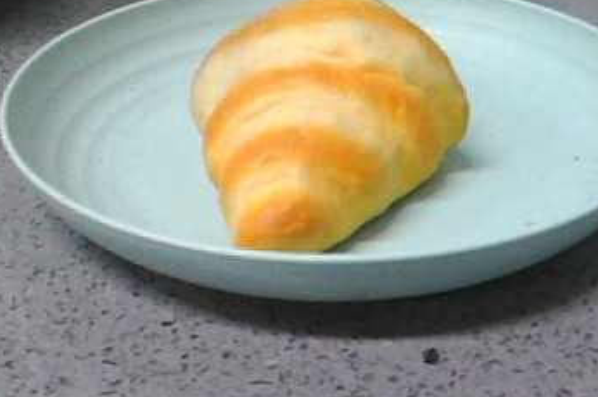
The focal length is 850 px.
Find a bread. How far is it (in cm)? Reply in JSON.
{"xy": [327, 104], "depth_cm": 22.8}
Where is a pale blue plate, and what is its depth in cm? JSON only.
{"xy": [569, 130], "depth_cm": 29.1}
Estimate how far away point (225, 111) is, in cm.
23.6
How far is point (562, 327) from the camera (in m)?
0.21
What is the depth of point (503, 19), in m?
0.33
